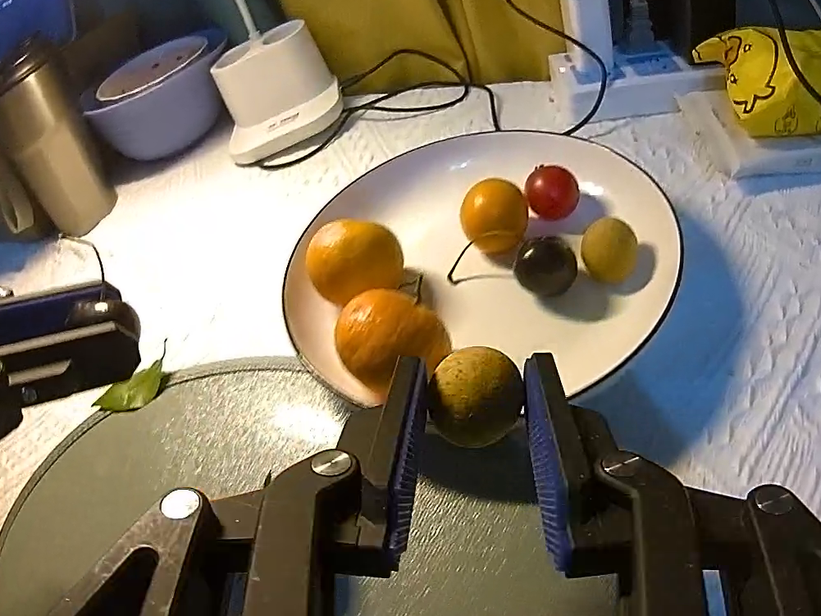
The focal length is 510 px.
Q1. The white plate — depth? Reply in plain English.
A1. Somewhere near 218 millimetres.

Q2. The yellow bag and the lilac bowl: which of them is farther from the lens? Reply in plain English.
A2. The lilac bowl sits farther back.

Q3. Does a 61 millimetres opening suffice to grasp the dark cherry across its width?
A3. yes

Q4. Which one is closer up, the small orange fruit seen at 494,208 or the small brownish-green round fruit seen at 476,394? Reply in plain English.
A4. The small brownish-green round fruit is the nearer one.

Q5. Any idea how wide the yellow-green fruit seen at 609,251 is? Reply in plain English.
A5. That'd be about 25 millimetres.

